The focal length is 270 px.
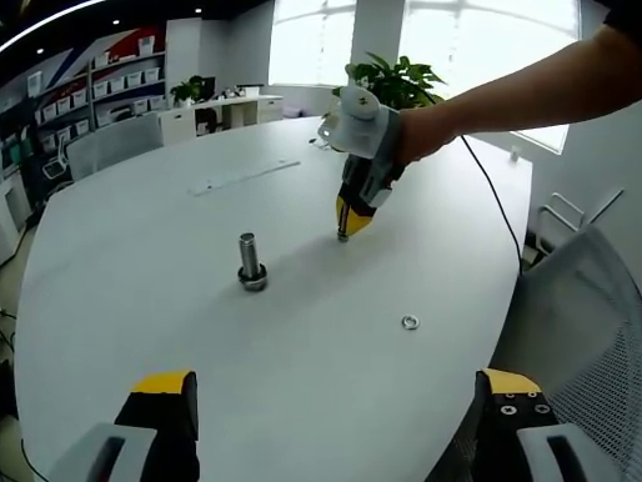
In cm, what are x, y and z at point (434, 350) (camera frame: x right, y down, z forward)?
(11.5, 11.0, 23.6)

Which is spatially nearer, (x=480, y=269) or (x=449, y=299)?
(x=449, y=299)

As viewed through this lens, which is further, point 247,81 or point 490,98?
point 247,81

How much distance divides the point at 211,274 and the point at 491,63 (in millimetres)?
2500

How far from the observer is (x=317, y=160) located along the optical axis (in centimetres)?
70.9

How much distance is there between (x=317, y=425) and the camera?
173 mm

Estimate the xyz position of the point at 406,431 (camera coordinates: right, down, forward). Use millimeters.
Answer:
(70, 155, 167)

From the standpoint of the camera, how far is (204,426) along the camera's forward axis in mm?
161

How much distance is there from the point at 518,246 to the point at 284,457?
1.706 ft

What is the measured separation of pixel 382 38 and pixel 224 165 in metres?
2.435

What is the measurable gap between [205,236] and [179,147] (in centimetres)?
70.5

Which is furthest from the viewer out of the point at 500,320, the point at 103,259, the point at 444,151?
the point at 444,151

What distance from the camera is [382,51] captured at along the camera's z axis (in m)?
2.094

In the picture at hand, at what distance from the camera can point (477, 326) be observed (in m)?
0.259

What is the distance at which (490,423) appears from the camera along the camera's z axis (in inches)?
2.32

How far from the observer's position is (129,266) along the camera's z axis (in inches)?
12.37

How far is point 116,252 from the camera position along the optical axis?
339mm

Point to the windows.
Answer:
[451,6]
